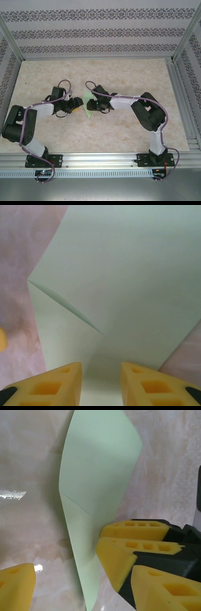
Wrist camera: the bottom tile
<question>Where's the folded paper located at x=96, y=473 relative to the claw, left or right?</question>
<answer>right</answer>
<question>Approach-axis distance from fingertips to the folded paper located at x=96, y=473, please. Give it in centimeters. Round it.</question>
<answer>8</answer>
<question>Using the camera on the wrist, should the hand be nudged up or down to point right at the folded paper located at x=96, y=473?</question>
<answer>up</answer>
